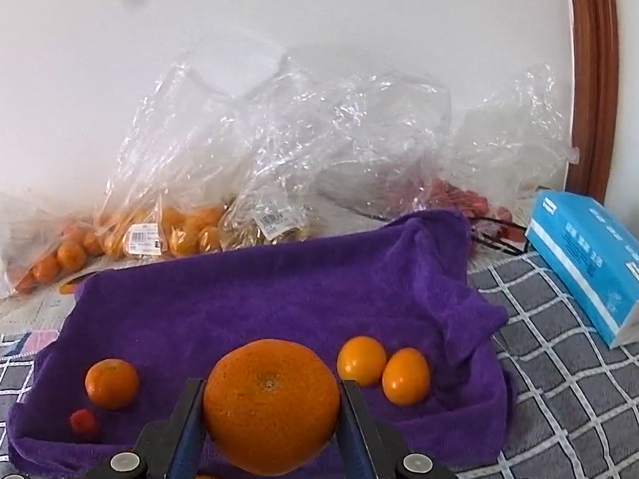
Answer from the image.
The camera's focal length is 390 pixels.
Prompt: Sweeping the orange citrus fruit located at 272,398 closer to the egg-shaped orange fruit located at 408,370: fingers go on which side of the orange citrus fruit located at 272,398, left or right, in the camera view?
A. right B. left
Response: B

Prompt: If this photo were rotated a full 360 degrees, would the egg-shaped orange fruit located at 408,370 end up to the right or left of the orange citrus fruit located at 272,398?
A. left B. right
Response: B

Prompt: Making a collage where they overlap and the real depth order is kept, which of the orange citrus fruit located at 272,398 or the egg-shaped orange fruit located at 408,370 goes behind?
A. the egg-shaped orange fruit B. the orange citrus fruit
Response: A

